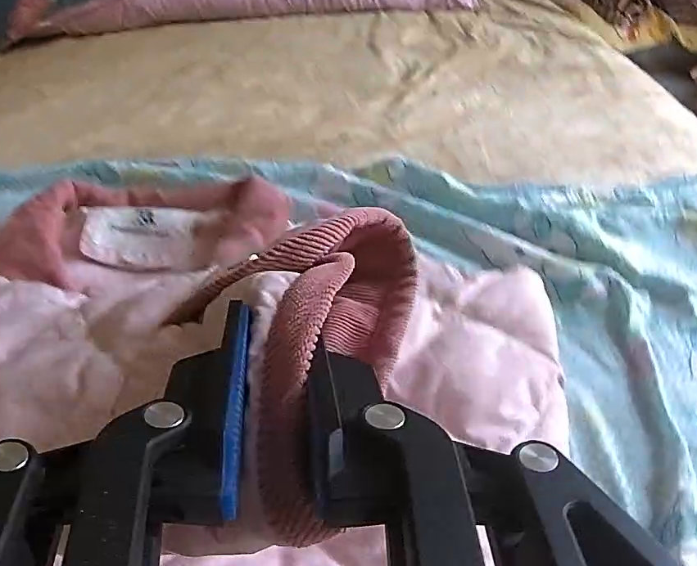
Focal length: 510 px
the spot at pixel <570, 139> observed depth: 53.2 cm
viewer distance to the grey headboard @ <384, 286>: not in this picture
beige bed position in the image: <277, 91>
depth at the spot at pixel <303, 293>: 11.2 cm
